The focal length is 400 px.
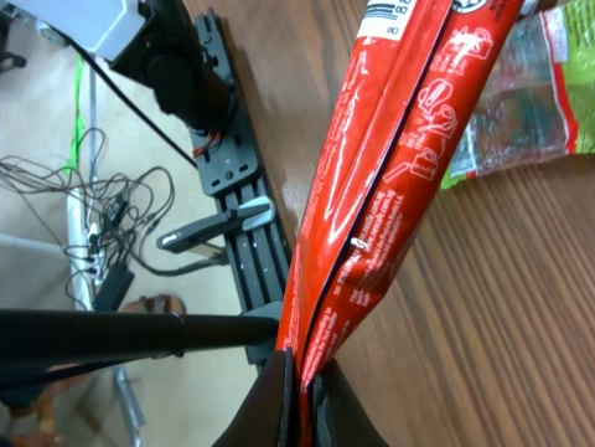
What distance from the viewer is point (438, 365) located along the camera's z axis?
0.322 m

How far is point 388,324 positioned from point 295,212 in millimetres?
141

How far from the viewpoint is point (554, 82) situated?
1.014 ft

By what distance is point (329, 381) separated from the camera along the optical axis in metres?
0.074

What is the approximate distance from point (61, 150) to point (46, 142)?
160 millimetres

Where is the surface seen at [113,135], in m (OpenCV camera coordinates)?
(-0.823, -0.391, 1.803)

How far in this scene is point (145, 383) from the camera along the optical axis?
4.811 ft

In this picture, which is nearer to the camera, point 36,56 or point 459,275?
point 459,275

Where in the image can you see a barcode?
(388,13)

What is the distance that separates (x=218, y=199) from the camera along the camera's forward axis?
1.399 ft

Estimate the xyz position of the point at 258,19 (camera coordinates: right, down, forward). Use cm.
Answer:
(-4.8, -24.9, 48.9)

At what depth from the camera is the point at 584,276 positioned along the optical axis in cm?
29.3

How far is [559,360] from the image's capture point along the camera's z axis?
28.8cm

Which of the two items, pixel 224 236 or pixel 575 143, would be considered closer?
pixel 575 143

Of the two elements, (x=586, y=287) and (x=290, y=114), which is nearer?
(x=586, y=287)

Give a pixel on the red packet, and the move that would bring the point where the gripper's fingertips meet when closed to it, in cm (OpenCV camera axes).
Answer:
(388,212), offset (1.8, -3.7, -0.8)

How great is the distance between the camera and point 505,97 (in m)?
0.318

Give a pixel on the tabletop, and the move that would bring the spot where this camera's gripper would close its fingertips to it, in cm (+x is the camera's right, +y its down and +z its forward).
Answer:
(555, 324), offset (19.1, 4.1, 19.9)

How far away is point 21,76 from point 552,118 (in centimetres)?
292.2

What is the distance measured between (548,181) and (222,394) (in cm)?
126.1
